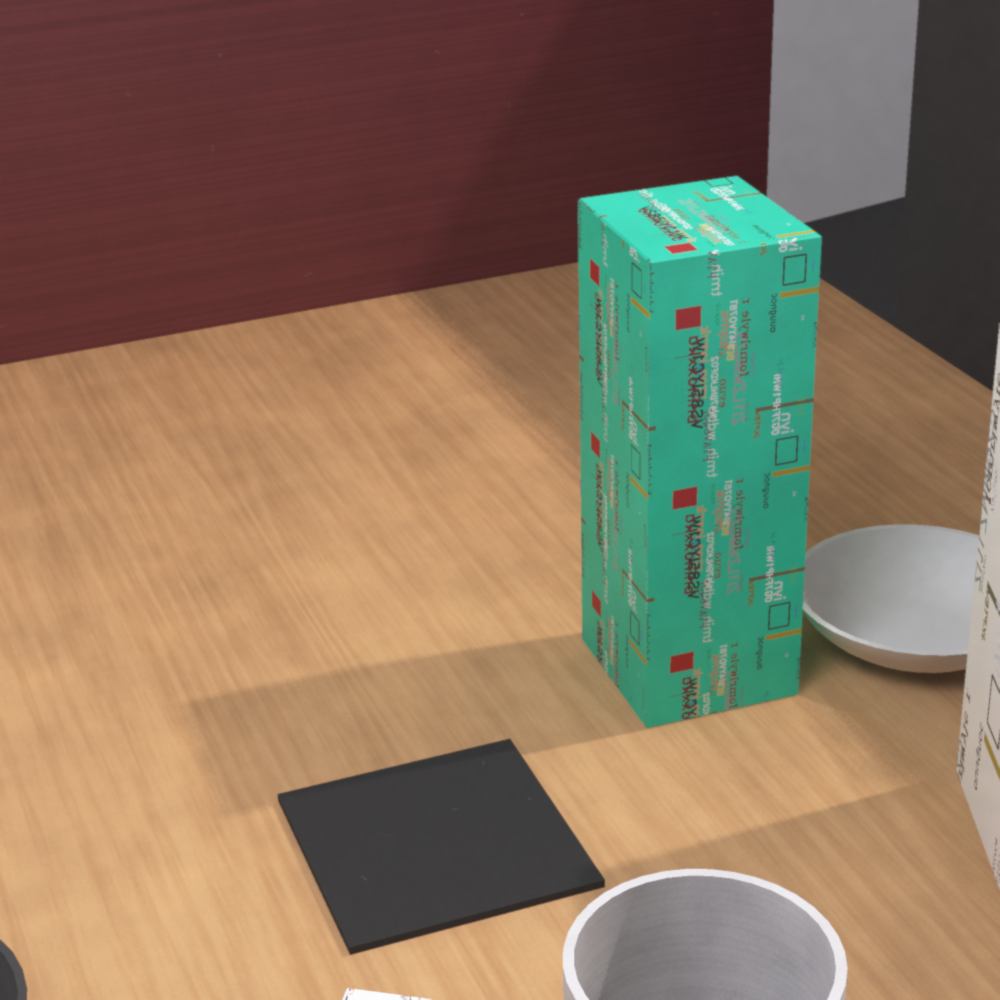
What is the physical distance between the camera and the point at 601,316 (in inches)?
30.89

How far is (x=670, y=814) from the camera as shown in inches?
30.33

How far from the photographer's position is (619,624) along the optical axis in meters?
0.83

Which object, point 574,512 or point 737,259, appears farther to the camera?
point 574,512

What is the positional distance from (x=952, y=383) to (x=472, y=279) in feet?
1.03

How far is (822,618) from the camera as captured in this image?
87.3 cm

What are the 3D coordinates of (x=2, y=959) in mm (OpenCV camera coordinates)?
(-165, 153, 668)

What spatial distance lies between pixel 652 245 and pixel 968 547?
25.3 centimetres

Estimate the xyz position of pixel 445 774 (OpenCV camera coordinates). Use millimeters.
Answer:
(-21, 108, 791)

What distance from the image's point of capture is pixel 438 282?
1250mm

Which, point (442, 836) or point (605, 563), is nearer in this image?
point (442, 836)

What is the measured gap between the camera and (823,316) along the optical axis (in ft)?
3.92

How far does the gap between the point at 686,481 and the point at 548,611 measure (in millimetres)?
152

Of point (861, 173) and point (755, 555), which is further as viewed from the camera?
point (861, 173)

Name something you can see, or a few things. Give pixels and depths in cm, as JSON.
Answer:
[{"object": "bowl", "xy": [895, 595], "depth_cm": 90.1}]

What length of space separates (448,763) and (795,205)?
3298 millimetres

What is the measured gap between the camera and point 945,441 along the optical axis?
104.4 centimetres

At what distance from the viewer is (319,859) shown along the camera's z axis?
2.449 ft
